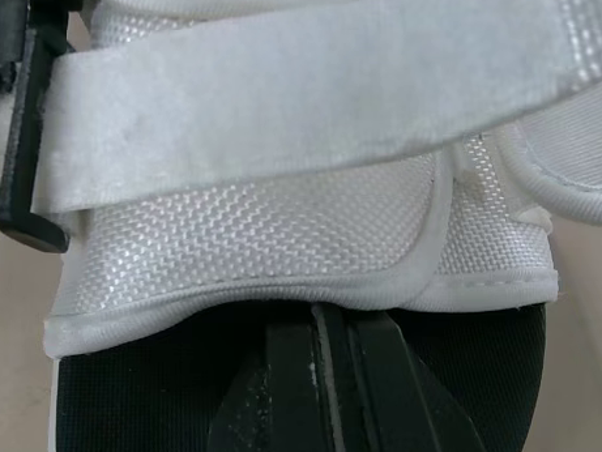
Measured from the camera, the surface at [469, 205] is 10.8 cm away.
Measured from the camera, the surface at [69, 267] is 8.7 cm away.
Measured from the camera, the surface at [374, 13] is 6.7 cm away.
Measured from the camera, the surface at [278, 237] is 7.5 cm away.
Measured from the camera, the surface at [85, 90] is 7.1 cm away.
